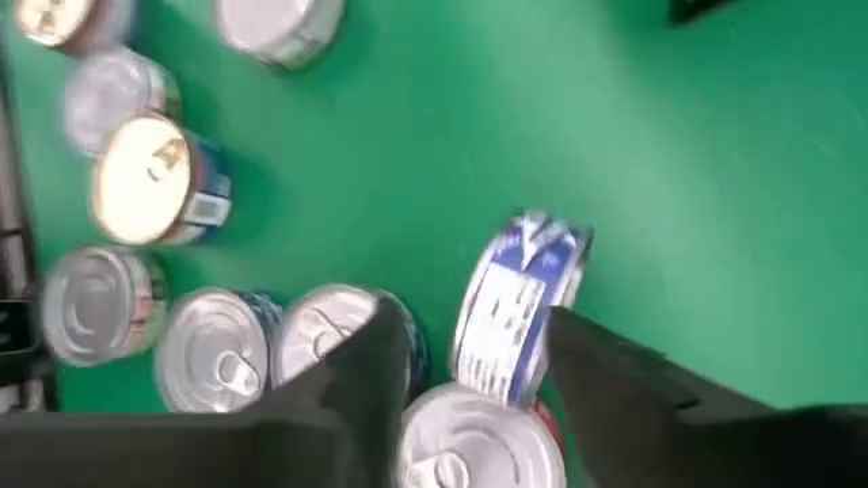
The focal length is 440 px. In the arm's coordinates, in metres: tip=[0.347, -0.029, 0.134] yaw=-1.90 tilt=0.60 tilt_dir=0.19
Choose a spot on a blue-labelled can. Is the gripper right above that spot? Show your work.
Blue-labelled can: at (525, 279)
Where the gripper would land: (516, 319)
Gap right in the image ≈ 0.003 m
Gap up in the image ≈ 0.014 m
Image right, in the arm's axes = (cos(yaw), sin(yaw)) = (cos(-1.90), sin(-1.90)) = (-0.323, -0.946)
Image up, in the arm's axes = (-sin(yaw), cos(yaw)) = (0.946, -0.323)
Move = gap right * image right + gap up * image up = 0.003 * (-0.323, -0.946) + 0.014 * (0.946, -0.323) = (0.012, -0.007) m
Goal = tip + move = (0.347, -0.029) + (0.012, -0.007) = (0.359, -0.036) m
Distance to move = sqrt(0.012^2 + (-0.007)^2) = 0.014 m
Lined up (within 0.02 m)? 0.014 < 0.02, so yes
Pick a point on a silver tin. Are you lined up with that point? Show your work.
Silver tin: at (212, 347)
Where the gripper would land: (516, 319)
Gap right in the image ≈ -0.186 m
Gap up in the image ≈ -0.018 m
Image right, in the arm's axes = (cos(yaw), sin(yaw)) = (cos(-1.90), sin(-1.90)) = (-0.323, -0.946)
Image up, in the arm's axes = (-sin(yaw), cos(yaw)) = (0.946, -0.323)
Move = gap right * image right + gap up * image up = -0.186 * (-0.323, -0.946) + (-0.018) * (0.946, -0.323) = (0.043, 0.182) m
Goal = tip + move = (0.347, -0.029) + (0.043, 0.182) = (0.390, 0.153) m
Distance to move = sqrt(0.043^2 + 0.182^2) = 0.187 m
Lined up (within 0.02 m)? 0.187 >= 0.02, so no
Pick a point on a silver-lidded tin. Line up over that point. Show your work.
Silver-lidded tin: at (103, 297)
Where the gripper would land: (516, 319)
Gap right in the image ≈ -0.282 m
Gap up in the image ≈ 0.012 m
Image right, in the arm's axes = (cos(yaw), sin(yaw)) = (cos(-1.90), sin(-1.90)) = (-0.323, -0.946)
Image up, in the arm's axes = (-sin(yaw), cos(yaw)) = (0.946, -0.323)
Move = gap right * image right + gap up * image up = -0.282 * (-0.323, -0.946) + 0.012 * (0.946, -0.323) = (0.102, 0.263) m
Goal = tip + move = (0.347, -0.029) + (0.102, 0.263) = (0.449, 0.234) m
Distance to move = sqrt(0.102^2 + 0.263^2) = 0.282 m
Already lined up (within 0.02 m)? 0.282 >= 0.02, so no
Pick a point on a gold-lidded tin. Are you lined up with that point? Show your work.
Gold-lidded tin: at (160, 183)
Where the gripper would land: (516, 319)
Gap right in the image ≈ -0.227 m
Gap up in the image ≈ 0.082 m
Image right, in the arm's axes = (cos(yaw), sin(yaw)) = (cos(-1.90), sin(-1.90)) = (-0.323, -0.946)
Image up, in the arm's axes = (-sin(yaw), cos(yaw)) = (0.946, -0.323)
Move = gap right * image right + gap up * image up = -0.227 * (-0.323, -0.946) + 0.082 * (0.946, -0.323) = (0.151, 0.188) m
Goal = tip + move = (0.347, -0.029) + (0.151, 0.188) = (0.498, 0.159) m
Distance to move = sqrt(0.151^2 + 0.188^2) = 0.241 m
Lined up (within 0.02 m)? 0.241 >= 0.02, so no
